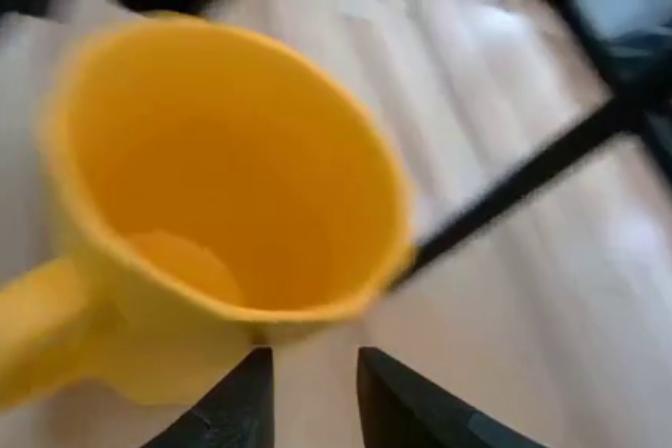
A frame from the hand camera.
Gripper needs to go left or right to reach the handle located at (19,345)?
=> left
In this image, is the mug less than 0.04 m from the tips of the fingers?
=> no
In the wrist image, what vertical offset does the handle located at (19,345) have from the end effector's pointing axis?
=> up: 0.010 m
